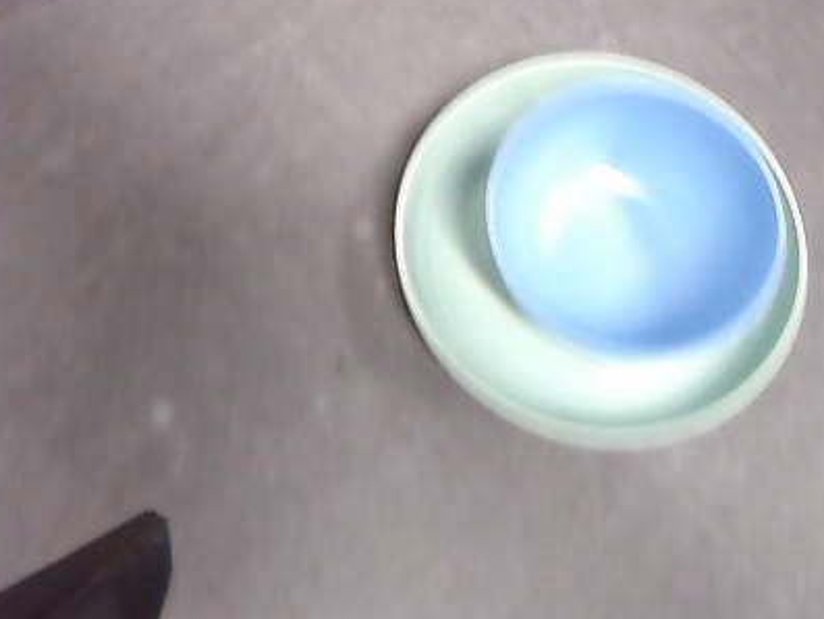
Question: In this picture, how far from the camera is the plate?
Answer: 17.6 inches

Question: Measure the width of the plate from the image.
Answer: 8.1 inches

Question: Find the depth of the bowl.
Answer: 18.5 inches

